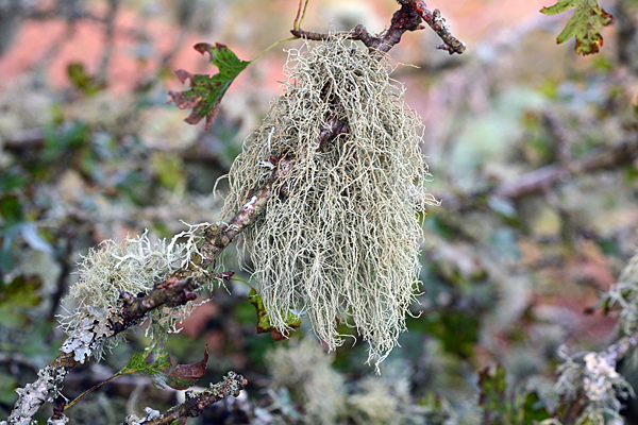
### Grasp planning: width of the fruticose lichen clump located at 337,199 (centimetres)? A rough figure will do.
7 centimeters

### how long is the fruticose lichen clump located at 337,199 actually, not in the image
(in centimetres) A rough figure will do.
10 centimeters

